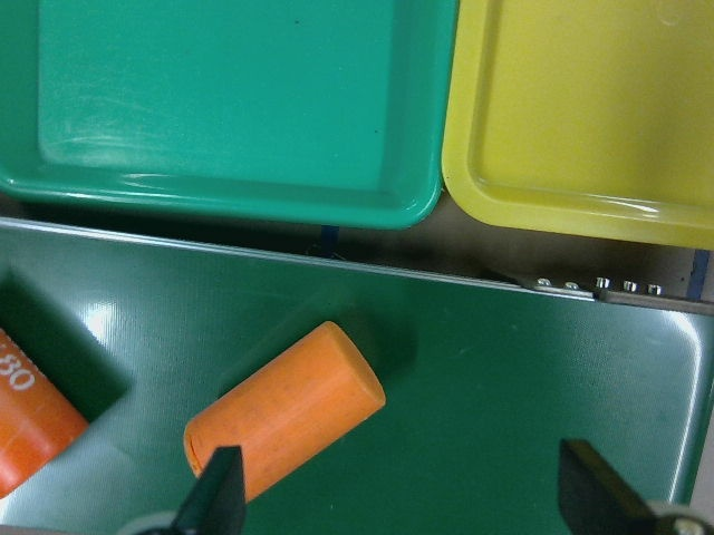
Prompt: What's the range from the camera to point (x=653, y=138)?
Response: 31.4 centimetres

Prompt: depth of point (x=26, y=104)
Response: 28.4 centimetres

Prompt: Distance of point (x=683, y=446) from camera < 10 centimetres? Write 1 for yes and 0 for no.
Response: 0

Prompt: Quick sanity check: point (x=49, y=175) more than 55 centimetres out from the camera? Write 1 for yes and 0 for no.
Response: 0

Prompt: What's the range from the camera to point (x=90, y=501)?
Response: 25.1 centimetres

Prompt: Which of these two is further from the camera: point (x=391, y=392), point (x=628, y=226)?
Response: point (x=628, y=226)

